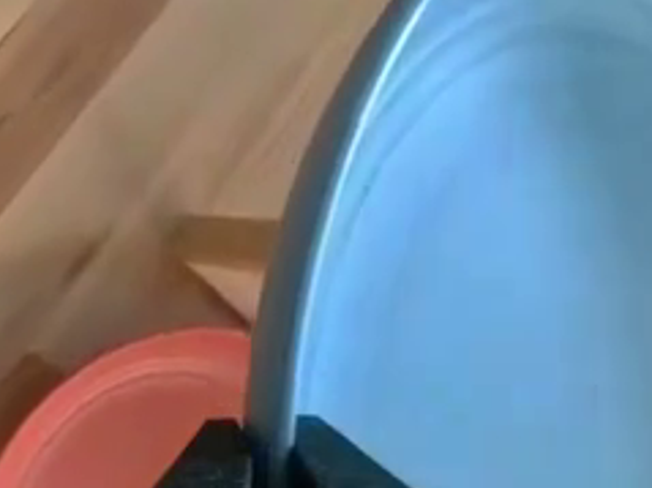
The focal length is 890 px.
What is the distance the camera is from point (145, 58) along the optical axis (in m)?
0.385

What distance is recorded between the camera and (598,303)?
0.179 metres

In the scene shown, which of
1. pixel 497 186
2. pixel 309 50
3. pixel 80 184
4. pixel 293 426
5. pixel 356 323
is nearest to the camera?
pixel 293 426

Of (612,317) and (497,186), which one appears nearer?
(497,186)

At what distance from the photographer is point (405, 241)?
0.141 m

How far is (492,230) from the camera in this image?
0.157 m

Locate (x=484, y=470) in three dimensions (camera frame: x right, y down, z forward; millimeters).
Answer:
(26, 39, 156)

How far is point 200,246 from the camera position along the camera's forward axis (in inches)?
14.76

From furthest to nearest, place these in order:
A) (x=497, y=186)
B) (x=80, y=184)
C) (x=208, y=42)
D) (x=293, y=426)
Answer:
(x=208, y=42), (x=80, y=184), (x=497, y=186), (x=293, y=426)

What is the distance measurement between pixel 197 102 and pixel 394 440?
28.7cm

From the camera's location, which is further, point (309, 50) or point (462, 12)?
point (309, 50)

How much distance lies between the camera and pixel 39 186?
1.177ft

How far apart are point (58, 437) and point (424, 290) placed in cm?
26.1

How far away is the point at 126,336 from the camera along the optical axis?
1.265 feet

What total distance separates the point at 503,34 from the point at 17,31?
0.847 feet

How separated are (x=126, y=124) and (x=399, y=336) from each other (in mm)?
268

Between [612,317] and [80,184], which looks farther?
[80,184]

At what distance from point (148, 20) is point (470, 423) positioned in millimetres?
283

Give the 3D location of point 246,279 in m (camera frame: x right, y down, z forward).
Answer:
(-0.038, 0.017, 0.409)

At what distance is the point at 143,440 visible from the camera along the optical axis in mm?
387

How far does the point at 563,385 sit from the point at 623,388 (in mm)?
19

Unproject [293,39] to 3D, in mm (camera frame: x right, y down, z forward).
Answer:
(-17, -96, 430)

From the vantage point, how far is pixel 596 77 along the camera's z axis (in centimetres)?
16.9
